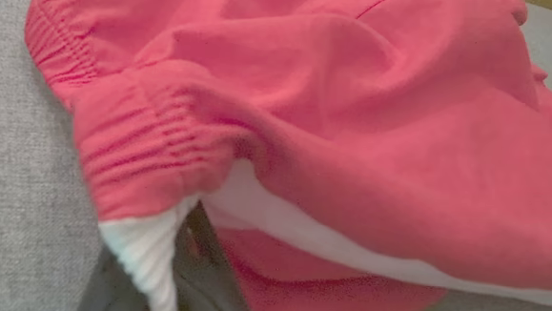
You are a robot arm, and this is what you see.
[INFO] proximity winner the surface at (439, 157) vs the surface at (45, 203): surface at (45, 203)
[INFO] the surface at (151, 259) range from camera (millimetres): 73
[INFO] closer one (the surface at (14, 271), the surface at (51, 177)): surface at (14, 271)
